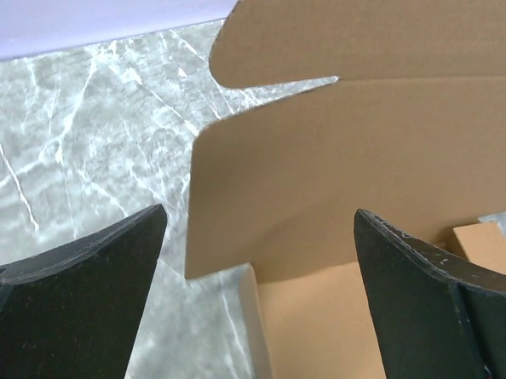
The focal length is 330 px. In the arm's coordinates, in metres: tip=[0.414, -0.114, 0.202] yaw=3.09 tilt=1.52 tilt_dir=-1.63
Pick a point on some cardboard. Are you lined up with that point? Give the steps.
Cardboard: pixel (424, 138)
Going straight down, the gripper lands at: (214, 318)
Error right in the picture ≈ 0.094 m
Error up in the picture ≈ 0.060 m
Picture right, in the arm's axes = (cos(yaw), sin(yaw)) = (cos(3.09), sin(3.09)) = (-0.999, 0.052)
Picture up, in the arm's axes = (-sin(yaw), cos(yaw)) = (-0.052, -0.999)
Move = error right × picture right + error up × picture up = 0.094 × (-0.999, 0.052) + 0.060 × (-0.052, -0.999) = (-0.097, -0.055) m
New position = tip + move = (0.414, -0.114) + (-0.097, -0.055) = (0.317, -0.169) m
Length of the move = √((-0.097)² + (-0.055)²) = 0.112 m
Lined up (within 0.02 m)? 0.112 ≥ 0.02, so no
